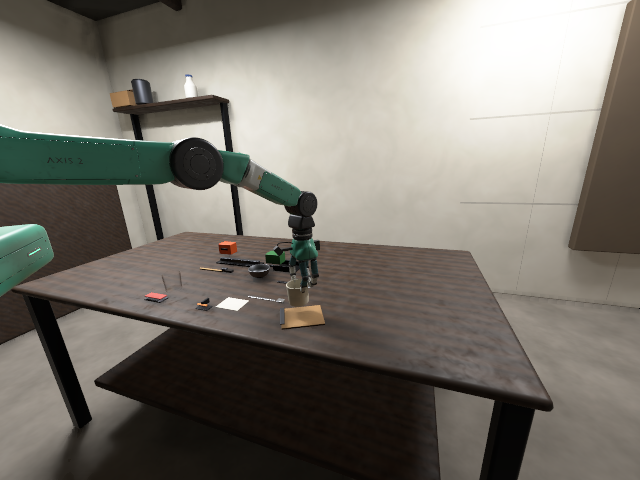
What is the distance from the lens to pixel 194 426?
1.356 m

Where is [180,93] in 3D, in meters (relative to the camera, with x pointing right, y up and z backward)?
(-1.605, 1.685, -3.069)

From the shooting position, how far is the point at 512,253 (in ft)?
7.906

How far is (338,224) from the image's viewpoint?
288.2 cm

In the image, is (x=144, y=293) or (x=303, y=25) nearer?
(x=144, y=293)

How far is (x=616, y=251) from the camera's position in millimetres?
2079

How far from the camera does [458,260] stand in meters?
1.255

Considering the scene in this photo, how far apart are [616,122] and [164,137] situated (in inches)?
169.02

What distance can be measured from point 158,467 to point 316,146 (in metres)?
2.585

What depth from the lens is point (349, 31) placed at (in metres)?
2.342

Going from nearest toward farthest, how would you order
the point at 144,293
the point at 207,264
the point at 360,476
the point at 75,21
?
the point at 360,476, the point at 144,293, the point at 207,264, the point at 75,21

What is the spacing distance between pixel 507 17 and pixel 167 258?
2873 mm

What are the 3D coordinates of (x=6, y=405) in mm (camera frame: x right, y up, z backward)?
(-1783, -941, -1517)

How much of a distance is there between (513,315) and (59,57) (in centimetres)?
514.7

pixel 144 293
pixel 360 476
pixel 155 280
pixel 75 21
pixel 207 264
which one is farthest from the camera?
pixel 75 21

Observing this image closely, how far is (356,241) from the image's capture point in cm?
286.9

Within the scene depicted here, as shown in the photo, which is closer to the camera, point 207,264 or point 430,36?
point 207,264

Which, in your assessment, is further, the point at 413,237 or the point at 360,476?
the point at 413,237

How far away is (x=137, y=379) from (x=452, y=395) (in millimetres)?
1658

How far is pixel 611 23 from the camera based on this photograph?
1820 mm

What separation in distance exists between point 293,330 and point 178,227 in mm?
3464

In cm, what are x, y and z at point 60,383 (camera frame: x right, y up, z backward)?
(-124.7, -69.0, -128.2)

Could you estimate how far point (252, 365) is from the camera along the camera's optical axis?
54.84 inches
